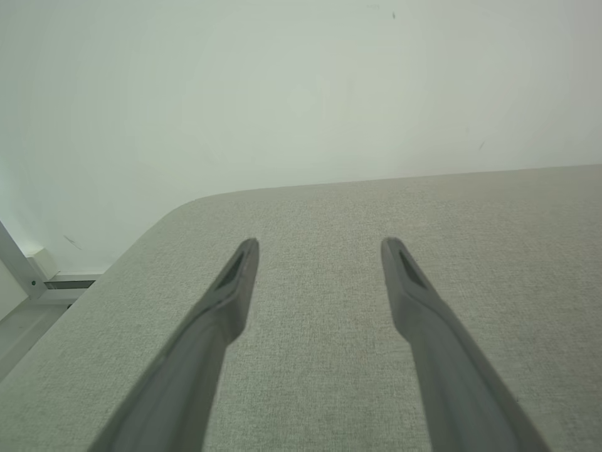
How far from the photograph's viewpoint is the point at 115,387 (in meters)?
0.232

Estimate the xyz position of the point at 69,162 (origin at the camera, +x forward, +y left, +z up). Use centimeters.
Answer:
(77.7, 57.4, 15.7)

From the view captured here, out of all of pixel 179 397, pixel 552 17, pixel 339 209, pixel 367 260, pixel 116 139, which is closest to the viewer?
pixel 179 397

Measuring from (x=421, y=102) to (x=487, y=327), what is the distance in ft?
1.694

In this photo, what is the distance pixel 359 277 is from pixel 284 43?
1.676 feet

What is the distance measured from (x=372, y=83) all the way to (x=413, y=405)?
1.904 ft

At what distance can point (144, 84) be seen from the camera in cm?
66.4

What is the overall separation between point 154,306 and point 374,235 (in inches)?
9.55

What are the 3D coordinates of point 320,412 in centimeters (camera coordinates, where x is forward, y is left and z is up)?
(19.9, -1.3, -12.6)

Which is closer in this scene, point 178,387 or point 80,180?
point 178,387

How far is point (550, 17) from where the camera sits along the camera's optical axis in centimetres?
51.8

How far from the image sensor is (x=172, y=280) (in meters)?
0.339

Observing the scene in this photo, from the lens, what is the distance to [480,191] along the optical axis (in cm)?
40.6

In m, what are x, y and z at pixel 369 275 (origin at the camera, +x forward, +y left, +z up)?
(0.289, -0.066, -0.048)

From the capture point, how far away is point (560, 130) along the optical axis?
59.9cm

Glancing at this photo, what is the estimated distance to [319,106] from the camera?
0.639 meters

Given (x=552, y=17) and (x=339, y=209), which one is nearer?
(x=339, y=209)

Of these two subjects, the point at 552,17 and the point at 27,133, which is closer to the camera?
the point at 552,17

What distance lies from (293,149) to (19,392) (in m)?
0.580

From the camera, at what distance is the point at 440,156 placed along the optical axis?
65.4 centimetres

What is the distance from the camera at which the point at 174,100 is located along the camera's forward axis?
26.42 inches

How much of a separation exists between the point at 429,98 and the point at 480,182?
0.256 m

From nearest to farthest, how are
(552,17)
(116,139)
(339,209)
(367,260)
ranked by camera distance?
(367,260)
(339,209)
(552,17)
(116,139)
